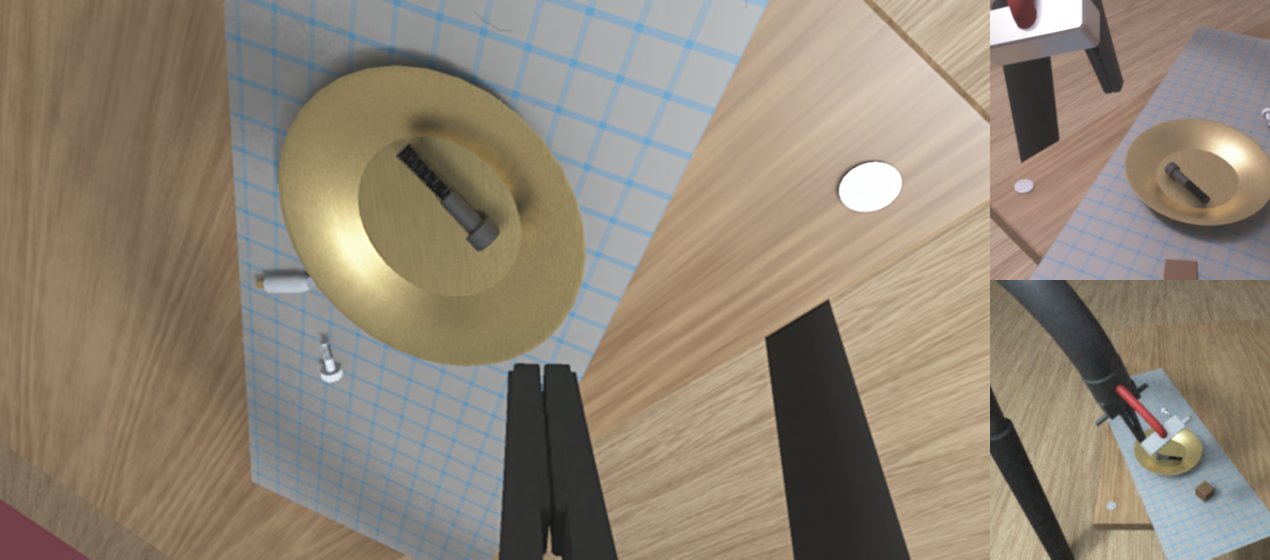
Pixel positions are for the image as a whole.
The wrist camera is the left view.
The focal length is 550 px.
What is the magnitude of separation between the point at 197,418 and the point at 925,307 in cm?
122.7

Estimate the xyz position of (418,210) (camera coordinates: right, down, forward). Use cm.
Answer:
(-4.0, -3.6, 28.4)

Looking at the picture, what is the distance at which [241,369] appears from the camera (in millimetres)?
419

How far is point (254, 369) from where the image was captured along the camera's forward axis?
414 millimetres

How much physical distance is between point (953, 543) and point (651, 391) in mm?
1554

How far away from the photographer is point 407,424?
39.0 centimetres

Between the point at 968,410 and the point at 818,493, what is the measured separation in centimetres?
92.7

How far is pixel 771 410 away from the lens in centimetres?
128.6

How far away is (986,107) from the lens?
2.811ft

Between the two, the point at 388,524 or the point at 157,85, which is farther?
the point at 388,524

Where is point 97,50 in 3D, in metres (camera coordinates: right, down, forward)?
(-0.218, -0.126, 0.301)

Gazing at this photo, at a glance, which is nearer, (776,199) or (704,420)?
(776,199)

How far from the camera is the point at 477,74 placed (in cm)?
24.1

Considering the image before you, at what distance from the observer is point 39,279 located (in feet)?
1.449

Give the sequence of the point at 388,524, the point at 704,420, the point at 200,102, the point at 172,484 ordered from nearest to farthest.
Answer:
1. the point at 200,102
2. the point at 388,524
3. the point at 172,484
4. the point at 704,420

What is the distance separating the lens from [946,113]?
0.641ft

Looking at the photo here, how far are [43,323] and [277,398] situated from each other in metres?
0.239
